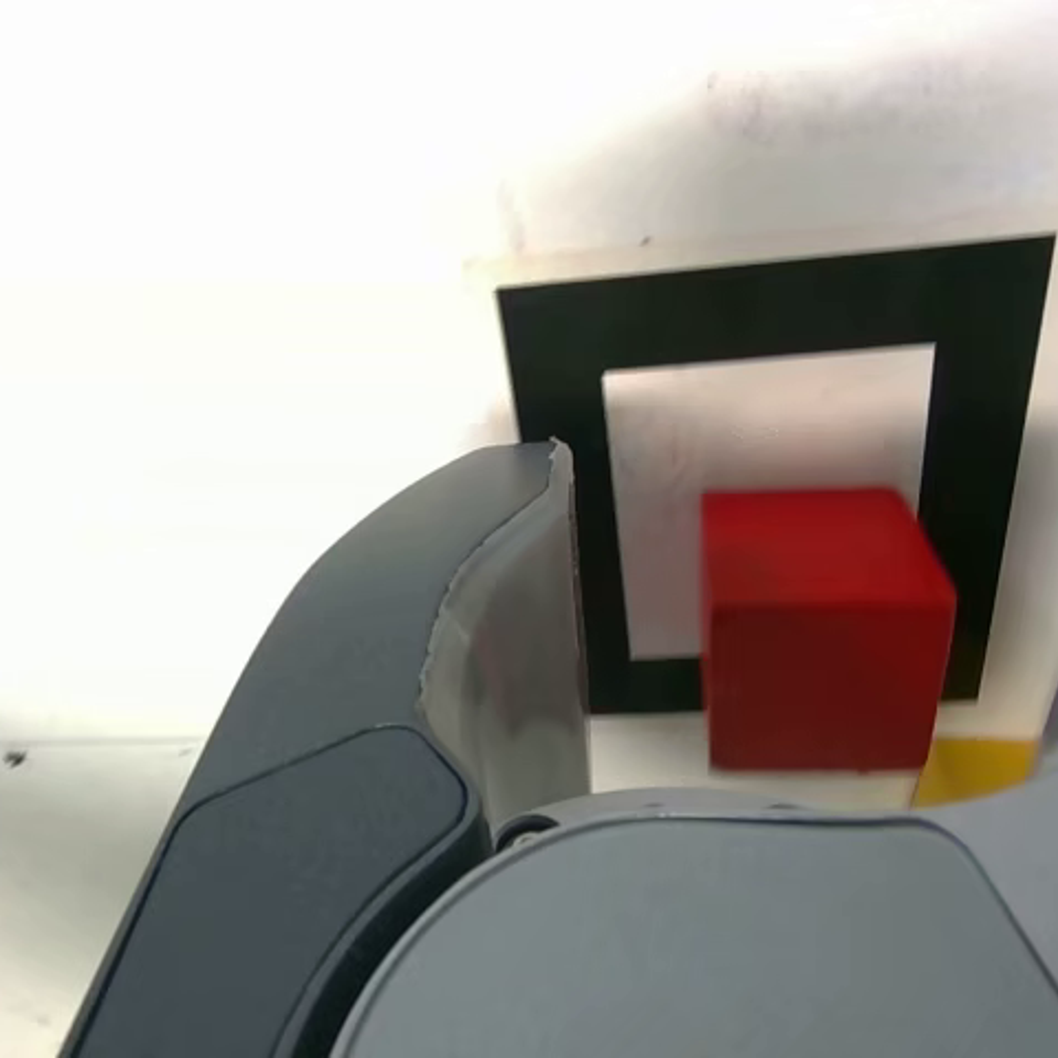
how wide is the red cube at <825, 624>, more than 20 millimetres? True or false?
true
The yellow cube at <977, 770> is how far from the camera?
about 204 millimetres
If I'm looking through this camera, how far away is the red cube at <825, 624>?
about 143 millimetres
